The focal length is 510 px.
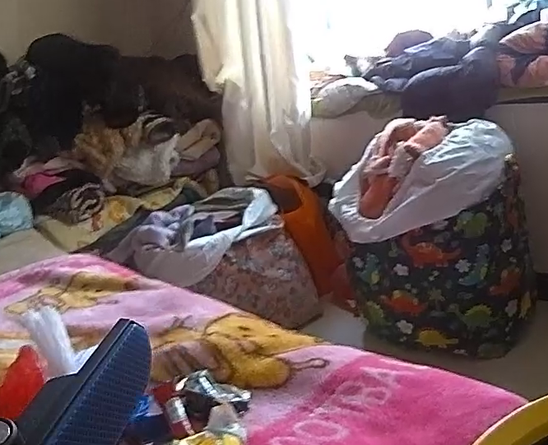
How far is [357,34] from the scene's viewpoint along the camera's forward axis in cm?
228.2

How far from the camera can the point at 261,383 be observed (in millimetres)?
463

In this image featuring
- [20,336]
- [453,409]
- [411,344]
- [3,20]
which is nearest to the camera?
[453,409]

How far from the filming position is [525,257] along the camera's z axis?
50.12 inches

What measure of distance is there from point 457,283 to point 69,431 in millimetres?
1212

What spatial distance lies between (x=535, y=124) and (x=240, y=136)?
1.123 metres

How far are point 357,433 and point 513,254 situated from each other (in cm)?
101.8

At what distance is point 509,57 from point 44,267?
1.374 metres

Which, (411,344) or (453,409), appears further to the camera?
(411,344)

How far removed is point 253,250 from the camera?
5.158ft

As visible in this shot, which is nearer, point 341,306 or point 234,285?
point 234,285

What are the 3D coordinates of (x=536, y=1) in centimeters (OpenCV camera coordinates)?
(82.7, -71.2, 134.9)

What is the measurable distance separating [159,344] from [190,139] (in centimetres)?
150.6

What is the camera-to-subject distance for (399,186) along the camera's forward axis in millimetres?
1239

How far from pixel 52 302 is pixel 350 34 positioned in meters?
1.998

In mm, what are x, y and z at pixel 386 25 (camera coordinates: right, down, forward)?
(522, -944, 2254)

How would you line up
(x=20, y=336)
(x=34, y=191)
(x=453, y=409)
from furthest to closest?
(x=34, y=191) → (x=20, y=336) → (x=453, y=409)

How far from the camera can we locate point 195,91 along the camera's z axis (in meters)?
2.053

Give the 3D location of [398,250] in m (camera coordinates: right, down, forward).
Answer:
(0.312, 0.072, 1.245)

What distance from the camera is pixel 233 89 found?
6.671ft

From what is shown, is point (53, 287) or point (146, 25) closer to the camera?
point (53, 287)

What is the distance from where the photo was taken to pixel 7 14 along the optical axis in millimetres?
2158

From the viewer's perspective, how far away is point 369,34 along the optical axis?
2.251 metres
